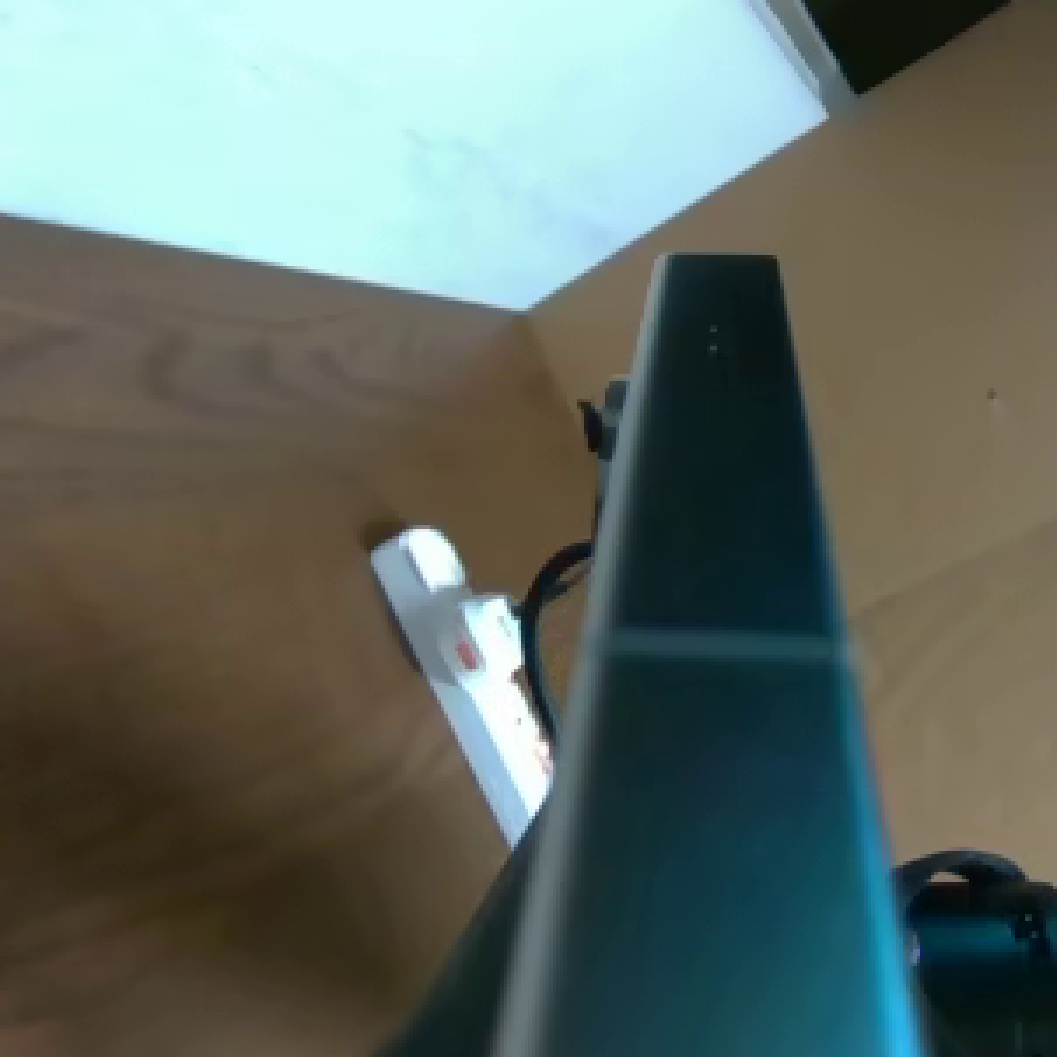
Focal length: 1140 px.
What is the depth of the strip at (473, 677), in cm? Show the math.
Actual size ≈ 5.8 cm
Edge pixels: (435, 697), (520, 655)
Size in pixels = sqrt((520 - 435)^2 + (697 - 655)^2) = 95 px
Depth = focal length * actual size / size in pixels = 1140 * 5.8 / 95 = 69.6 cm
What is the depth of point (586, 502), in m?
1.05
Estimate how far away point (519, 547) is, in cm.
88.5
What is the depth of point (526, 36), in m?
0.66
